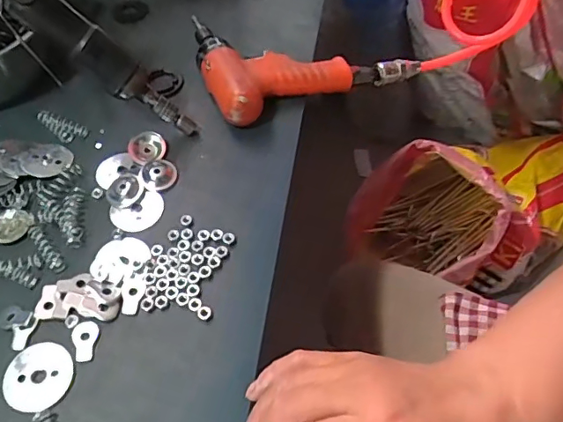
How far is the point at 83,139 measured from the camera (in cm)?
47.4

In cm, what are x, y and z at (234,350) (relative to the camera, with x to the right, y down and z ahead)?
(-3.4, 9.8, 35.3)

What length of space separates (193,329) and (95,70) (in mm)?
234

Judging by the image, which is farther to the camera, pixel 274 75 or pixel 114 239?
pixel 274 75

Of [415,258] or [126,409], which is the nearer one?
[126,409]

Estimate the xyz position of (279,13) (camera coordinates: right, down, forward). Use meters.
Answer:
(-0.003, -0.245, 0.617)

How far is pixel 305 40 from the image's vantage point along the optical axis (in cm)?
59.3

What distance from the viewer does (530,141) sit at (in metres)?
1.185

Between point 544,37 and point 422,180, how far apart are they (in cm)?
37.0

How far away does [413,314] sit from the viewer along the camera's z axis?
67.8 centimetres

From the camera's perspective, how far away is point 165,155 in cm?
45.8

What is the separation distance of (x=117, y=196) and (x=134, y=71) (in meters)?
0.110

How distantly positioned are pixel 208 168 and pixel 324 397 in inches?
10.26

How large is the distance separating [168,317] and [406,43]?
999 mm

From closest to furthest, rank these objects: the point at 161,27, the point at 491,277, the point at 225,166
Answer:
the point at 225,166 < the point at 161,27 < the point at 491,277

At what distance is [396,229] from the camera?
106.3 cm

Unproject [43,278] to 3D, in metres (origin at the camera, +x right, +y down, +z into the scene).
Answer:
(-0.188, 0.053, 0.380)

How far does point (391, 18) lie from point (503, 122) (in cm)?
34.9

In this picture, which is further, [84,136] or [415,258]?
[415,258]

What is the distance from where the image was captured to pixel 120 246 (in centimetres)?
39.6

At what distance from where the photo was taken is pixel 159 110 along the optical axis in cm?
45.5

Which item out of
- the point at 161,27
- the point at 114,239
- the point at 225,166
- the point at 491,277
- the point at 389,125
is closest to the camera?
the point at 114,239

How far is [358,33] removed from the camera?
1087 millimetres
